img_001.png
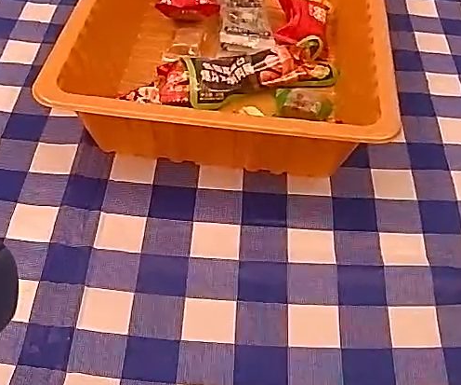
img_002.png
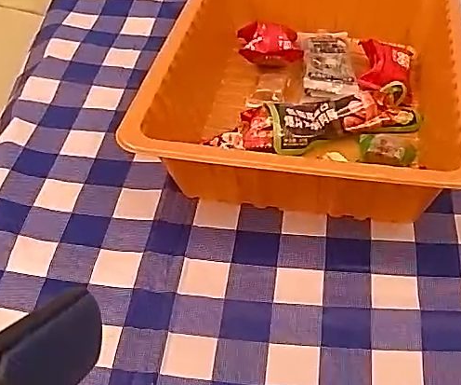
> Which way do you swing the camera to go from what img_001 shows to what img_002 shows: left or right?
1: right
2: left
2
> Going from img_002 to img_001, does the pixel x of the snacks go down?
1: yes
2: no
1
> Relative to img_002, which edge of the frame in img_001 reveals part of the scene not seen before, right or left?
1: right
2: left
1
